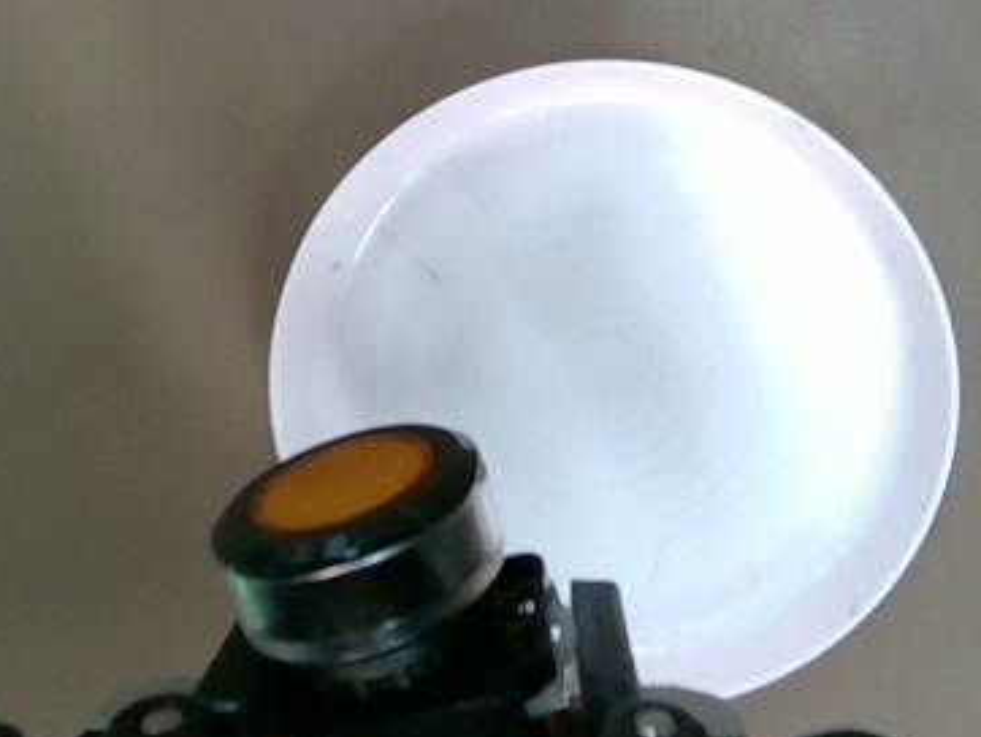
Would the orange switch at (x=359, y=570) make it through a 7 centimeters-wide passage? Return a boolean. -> true
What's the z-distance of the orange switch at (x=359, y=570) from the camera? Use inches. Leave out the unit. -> 4.7
